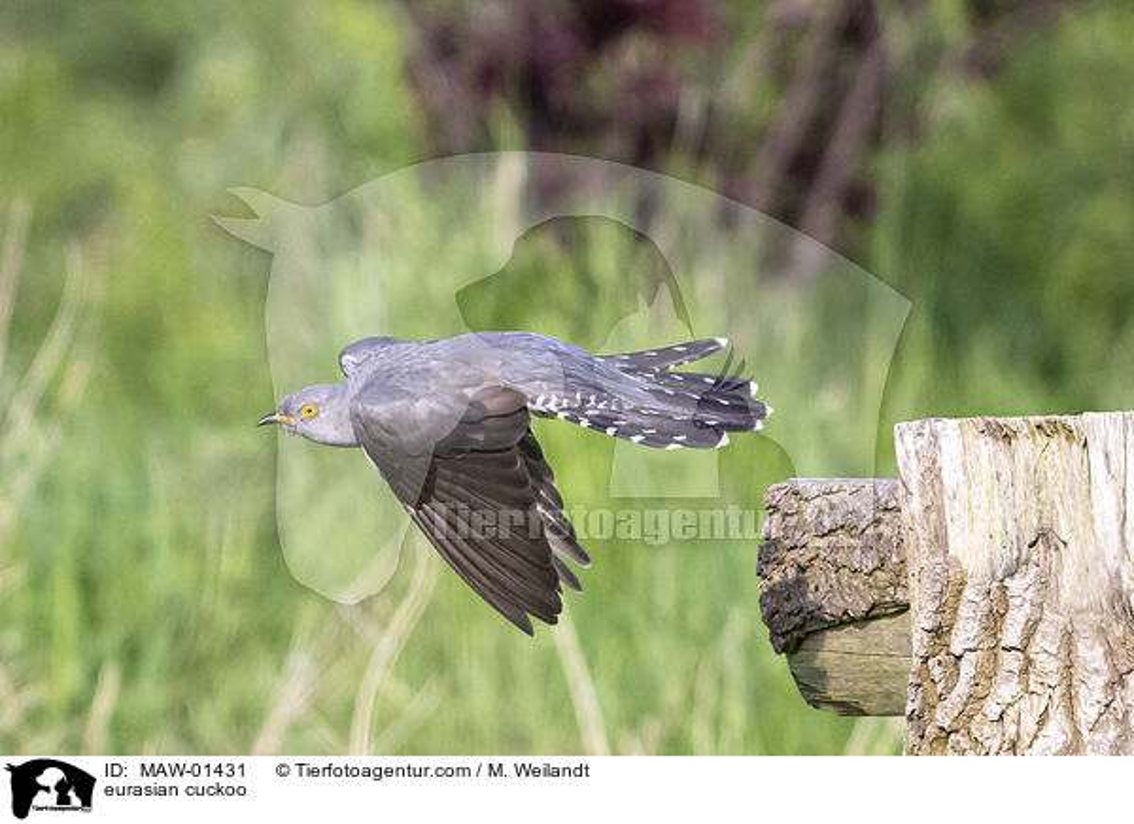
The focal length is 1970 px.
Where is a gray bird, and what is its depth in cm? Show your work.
Pixel: (492, 439)
Edge pixels: (257, 424), (760, 424)
Size in pixels = 760 - 257 = 503 px
Actual size ≈ 32.3 cm
Distance from the camera = focal length × actual size / size in pixels = 1970 × 32.3 / 503 = 126.5 cm
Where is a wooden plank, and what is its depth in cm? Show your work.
Pixel: (838, 592)
Edge pixels: (819, 479), (859, 713)
Size in pixels = √((859 - 819)² + (713 - 479)²) = 237 px
Actual size ≈ 15.7 cm
Distance from the camera = focal length × actual size / size in pixels = 1970 × 15.7 / 237 = 130.5 cm
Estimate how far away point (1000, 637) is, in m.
1.250
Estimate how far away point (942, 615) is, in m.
1.246
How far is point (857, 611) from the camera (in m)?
1.304
